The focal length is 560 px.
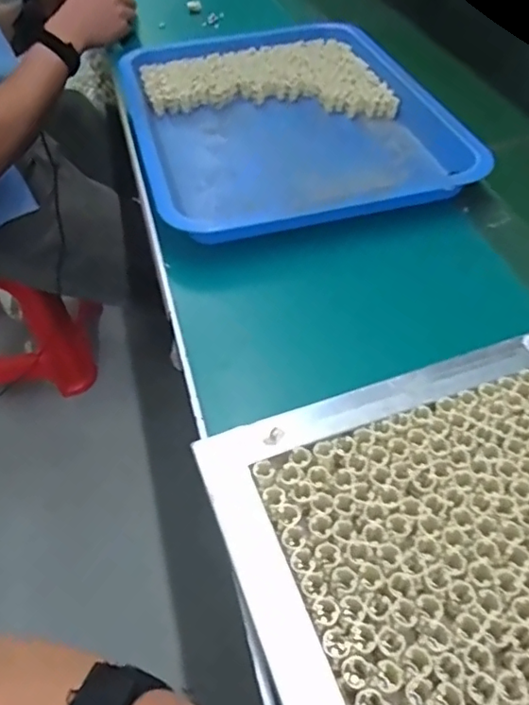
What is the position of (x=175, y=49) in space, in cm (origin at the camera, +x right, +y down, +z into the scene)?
(-12.4, -42.2, 78.5)

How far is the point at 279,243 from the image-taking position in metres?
0.592

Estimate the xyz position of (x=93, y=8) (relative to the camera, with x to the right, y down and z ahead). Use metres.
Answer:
(-0.250, -0.505, 0.827)

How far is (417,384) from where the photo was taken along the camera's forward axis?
0.404 m

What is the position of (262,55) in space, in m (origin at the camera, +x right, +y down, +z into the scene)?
(-0.003, -0.417, 0.791)

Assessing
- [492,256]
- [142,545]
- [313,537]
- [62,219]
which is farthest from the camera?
[142,545]

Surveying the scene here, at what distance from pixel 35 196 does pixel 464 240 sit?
71.8cm

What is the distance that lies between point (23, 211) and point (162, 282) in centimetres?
56.0

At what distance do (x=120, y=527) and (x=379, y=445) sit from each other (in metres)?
0.947

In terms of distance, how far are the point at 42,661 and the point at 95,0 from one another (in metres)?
0.881

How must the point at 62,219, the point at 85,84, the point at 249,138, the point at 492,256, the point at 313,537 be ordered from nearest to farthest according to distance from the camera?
the point at 313,537 → the point at 492,256 → the point at 249,138 → the point at 62,219 → the point at 85,84

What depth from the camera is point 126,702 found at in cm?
22.8

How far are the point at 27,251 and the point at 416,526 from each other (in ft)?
3.002

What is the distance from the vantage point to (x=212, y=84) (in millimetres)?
726

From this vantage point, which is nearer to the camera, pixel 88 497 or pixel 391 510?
pixel 391 510

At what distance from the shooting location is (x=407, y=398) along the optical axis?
0.396 m

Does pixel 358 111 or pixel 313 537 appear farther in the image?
pixel 358 111

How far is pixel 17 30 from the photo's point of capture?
3.351 ft

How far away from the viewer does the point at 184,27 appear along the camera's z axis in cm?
93.8

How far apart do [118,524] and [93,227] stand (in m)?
0.611

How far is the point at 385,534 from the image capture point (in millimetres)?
333

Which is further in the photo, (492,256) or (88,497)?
(88,497)

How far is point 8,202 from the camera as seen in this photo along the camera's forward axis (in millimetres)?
920
